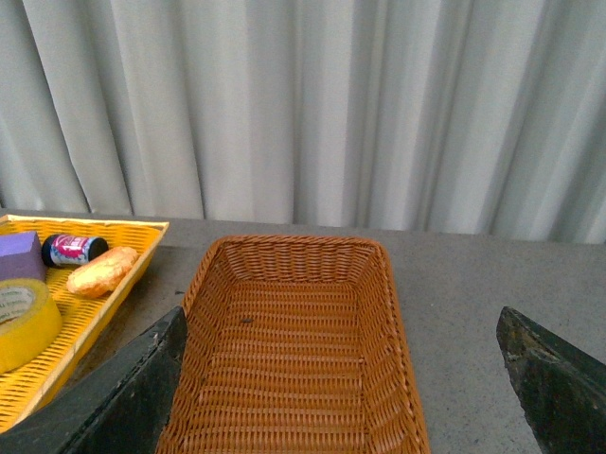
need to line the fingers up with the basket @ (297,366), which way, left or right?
left

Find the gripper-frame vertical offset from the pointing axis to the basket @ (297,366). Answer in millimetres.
The TCP, moving up or down in the gripper frame to center on the basket @ (297,366), needs to go 262 millimetres down.

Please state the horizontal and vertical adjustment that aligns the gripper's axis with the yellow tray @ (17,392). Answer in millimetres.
The gripper should go 305 millimetres left and 268 millimetres down.

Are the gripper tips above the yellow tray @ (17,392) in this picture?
Yes.

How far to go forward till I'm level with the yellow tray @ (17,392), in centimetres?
It's 17.5 centimetres.

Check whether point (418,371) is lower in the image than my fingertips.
Yes.

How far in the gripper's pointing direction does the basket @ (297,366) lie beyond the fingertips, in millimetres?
204 millimetres or so.

